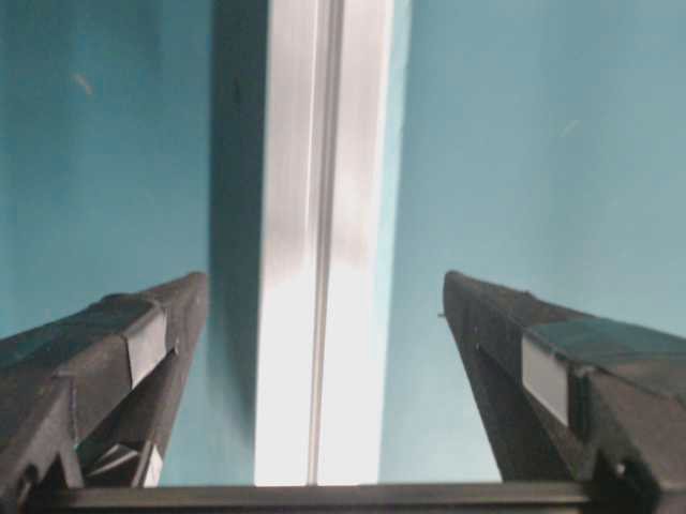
**The point at x=43, y=286 and the point at x=563, y=282: distance? Use inches. Digits only.**
6.7

**Let me know the depth of the point at x=599, y=102. Use inches. Digits only.**
8.5

**Has the point at x=479, y=141 got more than 11 in of space between it and the camera?**
No

**Tell me the distance from the viewpoint to the point at x=433, y=79. Use inches. Digits only.**
8.5

**Please determine how far apart the point at x=479, y=141 and the point at x=433, y=79 are. Use inches. Digits only.**
1.0

**Is the point at x=607, y=163 less than 14 in out from the lens?**
Yes

**I'm checking: the point at x=43, y=286 further than 4 in from the camera?**
Yes

**Is the point at x=528, y=248 in excess of 20 in from the lens?**
No

